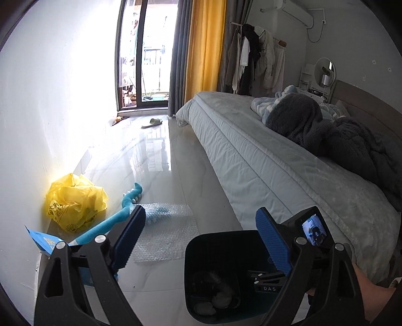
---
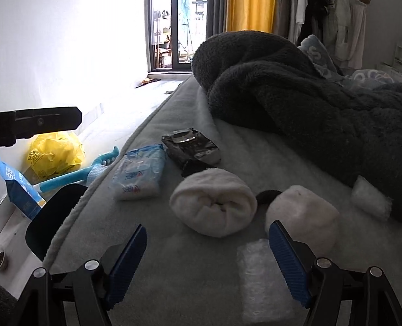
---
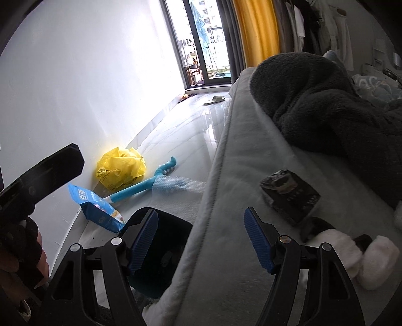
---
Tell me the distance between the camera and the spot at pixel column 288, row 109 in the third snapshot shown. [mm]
242 millimetres

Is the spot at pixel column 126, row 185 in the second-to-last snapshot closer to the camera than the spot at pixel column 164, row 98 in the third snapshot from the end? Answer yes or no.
Yes

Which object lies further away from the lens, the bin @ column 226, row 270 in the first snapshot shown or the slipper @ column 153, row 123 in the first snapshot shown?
The slipper

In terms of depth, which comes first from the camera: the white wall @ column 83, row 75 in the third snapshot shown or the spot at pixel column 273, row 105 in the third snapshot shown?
The spot at pixel column 273, row 105 in the third snapshot shown

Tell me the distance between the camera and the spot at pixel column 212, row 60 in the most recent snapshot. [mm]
1792 millimetres

